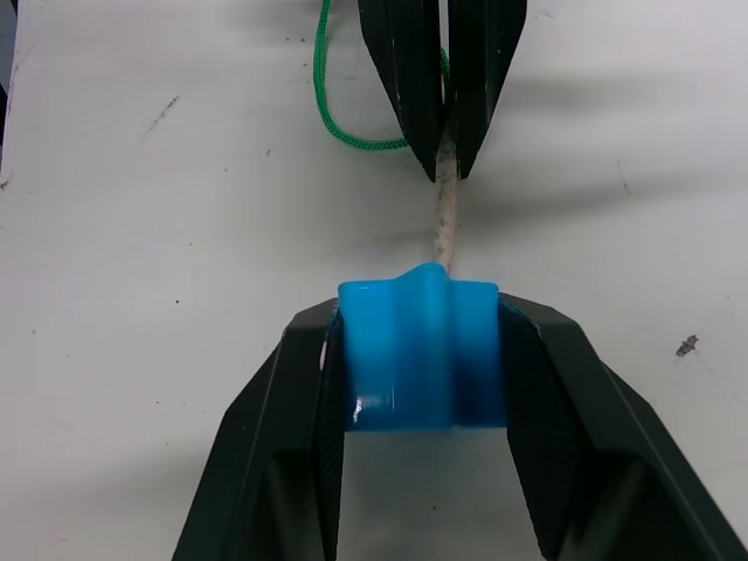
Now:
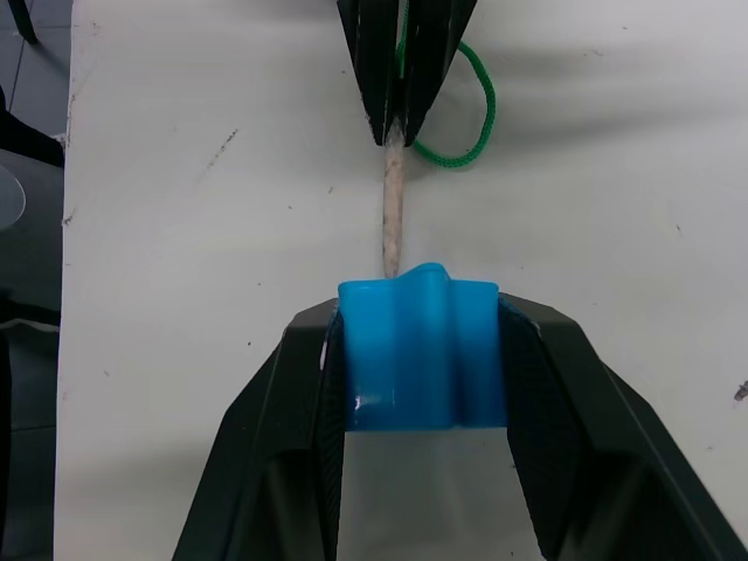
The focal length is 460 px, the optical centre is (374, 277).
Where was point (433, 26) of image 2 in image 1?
moved
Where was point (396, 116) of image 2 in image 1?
moved
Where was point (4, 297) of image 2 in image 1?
out of view
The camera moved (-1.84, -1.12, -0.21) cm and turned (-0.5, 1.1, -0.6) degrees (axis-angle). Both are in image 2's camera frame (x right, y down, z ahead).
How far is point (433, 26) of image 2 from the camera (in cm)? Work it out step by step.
Same point in image 1: it moved, so can't triangulate
Depth ≈ 9.5 cm
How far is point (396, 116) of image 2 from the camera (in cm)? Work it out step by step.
Same point in image 1: it moved, so can't triangulate
Depth ≈ 11.6 cm
